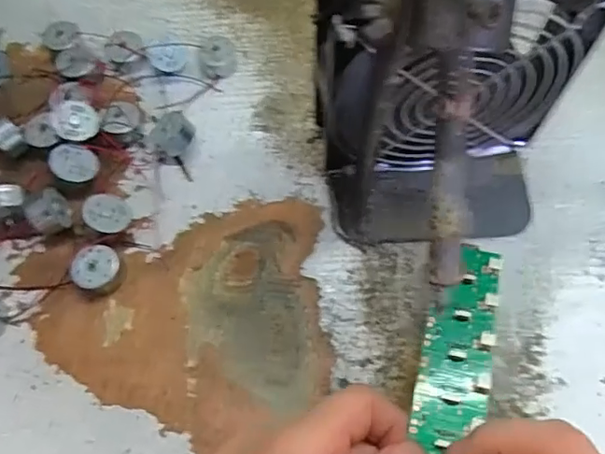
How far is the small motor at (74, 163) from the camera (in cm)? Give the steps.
Opposite edges: (47, 163), (100, 163)
Actual size ≈ 2.9 cm
Apparent size = 100 - 47 = 53 px
Focal length ≈ 550 px
Distance = focal length × actual size / apparent size = 550 × 2.9 / 53 = 30.1 cm
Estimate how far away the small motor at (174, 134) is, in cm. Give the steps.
Opposite edges: (181, 111), (155, 150)
Actual size ≈ 2.7 cm
Apparent size = √((181 - 155)² + (150 - 111)²) = 47 px
Distance = focal length × actual size / apparent size = 550 × 2.7 / 47 = 31.6 cm
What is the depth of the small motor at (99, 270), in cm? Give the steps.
Opposite edges: (68, 270), (124, 270)
Actual size ≈ 2.9 cm
Apparent size = 124 - 68 = 56 px
Distance = focal length × actual size / apparent size = 550 × 2.9 / 56 = 28.5 cm
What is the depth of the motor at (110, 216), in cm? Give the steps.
Opposite edges: (81, 213), (132, 213)
Actual size ≈ 2.7 cm
Apparent size = 132 - 81 = 51 px
Distance = focal length × actual size / apparent size = 550 × 2.7 / 51 = 29.1 cm
